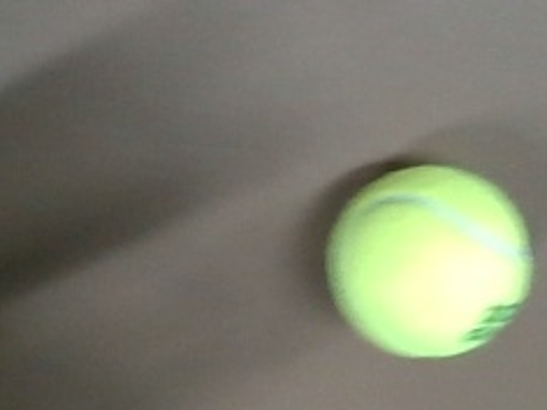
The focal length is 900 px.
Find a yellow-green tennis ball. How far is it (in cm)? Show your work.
Pixel: (429, 262)
Edges: (325, 261), (531, 261)
Apparent span = 531 - 325 = 206 px
True span ≈ 7.2 cm
Depth = focal length × true span / apparent span = 900 × 7.2 / 206 = 31.5 cm
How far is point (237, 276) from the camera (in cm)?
36.2
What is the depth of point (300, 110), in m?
0.34
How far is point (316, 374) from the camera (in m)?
0.38
